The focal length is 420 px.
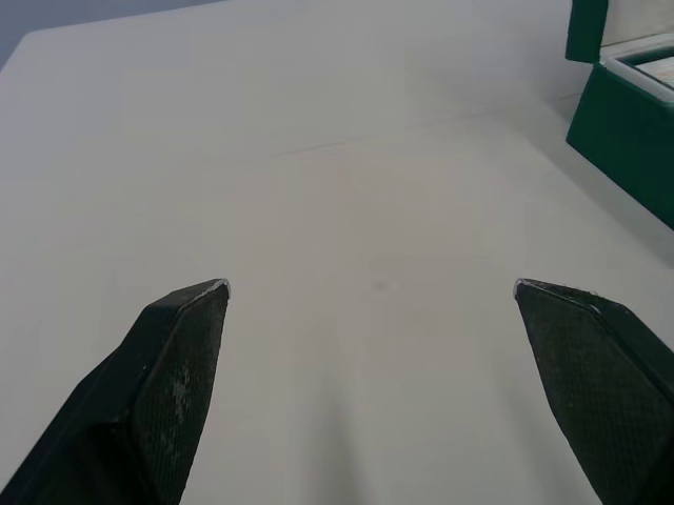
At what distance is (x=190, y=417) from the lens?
0.243 feet

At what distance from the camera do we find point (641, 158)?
24.0cm

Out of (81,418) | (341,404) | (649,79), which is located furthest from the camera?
(649,79)

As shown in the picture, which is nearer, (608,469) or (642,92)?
(608,469)

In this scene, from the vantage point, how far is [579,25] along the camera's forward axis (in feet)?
0.834

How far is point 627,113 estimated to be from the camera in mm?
242

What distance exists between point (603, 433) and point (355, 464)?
11.3 cm

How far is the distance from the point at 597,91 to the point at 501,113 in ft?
0.264

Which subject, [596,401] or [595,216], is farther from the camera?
[595,216]

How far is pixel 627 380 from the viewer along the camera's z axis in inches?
2.51

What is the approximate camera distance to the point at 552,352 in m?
0.084

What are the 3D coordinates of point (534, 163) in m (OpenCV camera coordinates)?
(0.140, -0.064, 0.284)

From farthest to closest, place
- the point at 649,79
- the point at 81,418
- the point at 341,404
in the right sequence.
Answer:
1. the point at 649,79
2. the point at 341,404
3. the point at 81,418

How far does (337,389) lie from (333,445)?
0.024m

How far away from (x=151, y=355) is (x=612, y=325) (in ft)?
0.248

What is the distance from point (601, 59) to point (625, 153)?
0.061m

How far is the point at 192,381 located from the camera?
0.247ft

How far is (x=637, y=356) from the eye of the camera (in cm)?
6.3

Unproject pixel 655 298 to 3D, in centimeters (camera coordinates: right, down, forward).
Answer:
(15.7, 2.1, 19.7)

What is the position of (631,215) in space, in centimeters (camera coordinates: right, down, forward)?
(17.7, -2.4, 24.1)

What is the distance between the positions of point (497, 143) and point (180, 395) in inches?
11.63

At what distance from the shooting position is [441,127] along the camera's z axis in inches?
12.75

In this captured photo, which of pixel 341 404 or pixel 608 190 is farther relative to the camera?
pixel 608 190
